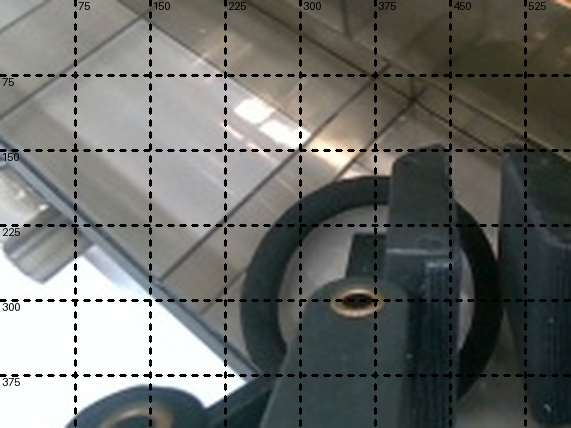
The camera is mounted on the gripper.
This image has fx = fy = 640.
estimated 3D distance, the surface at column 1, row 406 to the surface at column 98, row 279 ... 3 centimeters
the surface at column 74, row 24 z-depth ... 17 centimeters
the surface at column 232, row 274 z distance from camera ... 13 centimeters
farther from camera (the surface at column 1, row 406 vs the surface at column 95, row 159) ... the surface at column 95, row 159
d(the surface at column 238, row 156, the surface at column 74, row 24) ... 6 centimeters
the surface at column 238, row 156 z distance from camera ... 14 centimeters
